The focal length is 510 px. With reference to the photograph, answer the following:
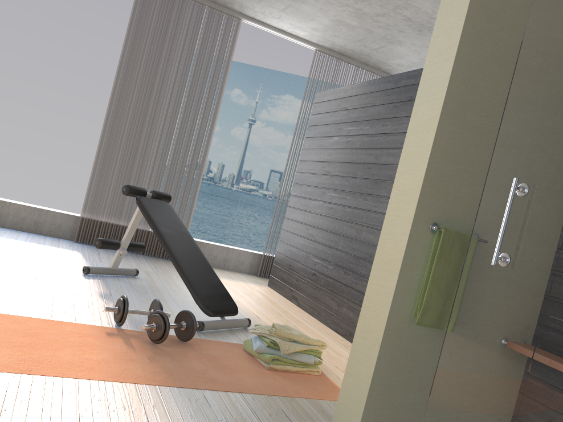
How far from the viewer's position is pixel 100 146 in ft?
16.6

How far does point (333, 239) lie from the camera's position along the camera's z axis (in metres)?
4.42

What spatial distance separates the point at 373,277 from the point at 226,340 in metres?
1.20

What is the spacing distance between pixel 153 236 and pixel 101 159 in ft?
3.13

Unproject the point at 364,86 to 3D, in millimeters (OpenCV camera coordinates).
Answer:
(741, -1116, 4525)

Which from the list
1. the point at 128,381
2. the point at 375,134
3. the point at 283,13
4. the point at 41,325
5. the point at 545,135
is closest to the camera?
the point at 545,135

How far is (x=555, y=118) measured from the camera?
1636 millimetres

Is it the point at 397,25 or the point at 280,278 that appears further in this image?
the point at 280,278

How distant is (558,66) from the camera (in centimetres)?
167

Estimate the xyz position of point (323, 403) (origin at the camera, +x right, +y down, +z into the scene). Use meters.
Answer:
(0.20, 0.94, 2.46)

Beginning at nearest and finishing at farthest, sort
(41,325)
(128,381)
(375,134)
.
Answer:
(128,381), (41,325), (375,134)

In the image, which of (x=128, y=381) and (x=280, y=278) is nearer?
(x=128, y=381)

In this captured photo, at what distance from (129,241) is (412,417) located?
2.58 metres

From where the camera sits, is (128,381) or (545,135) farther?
(128,381)

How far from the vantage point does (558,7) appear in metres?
1.73

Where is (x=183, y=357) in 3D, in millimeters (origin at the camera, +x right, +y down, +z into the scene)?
(-501, 753, 2584)

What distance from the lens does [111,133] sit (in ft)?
16.7

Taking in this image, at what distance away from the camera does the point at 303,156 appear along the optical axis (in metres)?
5.35

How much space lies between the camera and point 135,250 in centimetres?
409

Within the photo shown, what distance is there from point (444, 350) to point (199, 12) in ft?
14.9

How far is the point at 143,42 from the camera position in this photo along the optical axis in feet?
16.8

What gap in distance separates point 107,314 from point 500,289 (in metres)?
2.22

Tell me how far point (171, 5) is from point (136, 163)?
5.45ft
